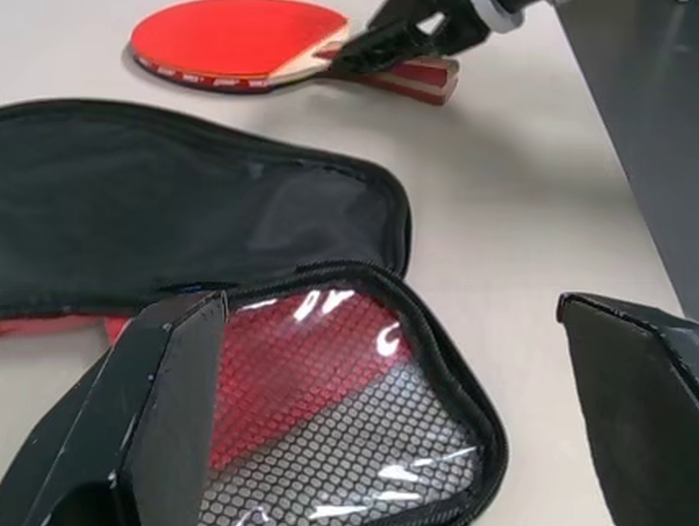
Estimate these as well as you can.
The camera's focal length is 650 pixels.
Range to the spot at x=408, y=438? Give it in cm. About 23.3 centimeters
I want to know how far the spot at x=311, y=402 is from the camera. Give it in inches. About 9.5 inches
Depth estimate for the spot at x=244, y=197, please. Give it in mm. About 341 millimeters
